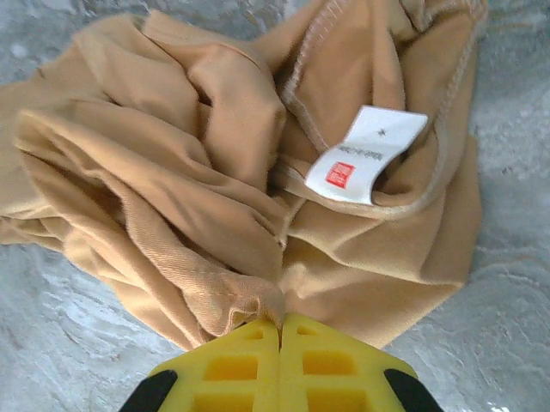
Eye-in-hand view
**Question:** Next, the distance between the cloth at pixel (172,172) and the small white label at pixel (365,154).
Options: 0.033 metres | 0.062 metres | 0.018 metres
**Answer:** 0.062 metres

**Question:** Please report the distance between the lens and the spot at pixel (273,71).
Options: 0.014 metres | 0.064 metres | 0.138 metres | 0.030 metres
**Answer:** 0.138 metres

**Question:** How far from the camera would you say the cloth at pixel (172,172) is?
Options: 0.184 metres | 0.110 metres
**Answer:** 0.110 metres

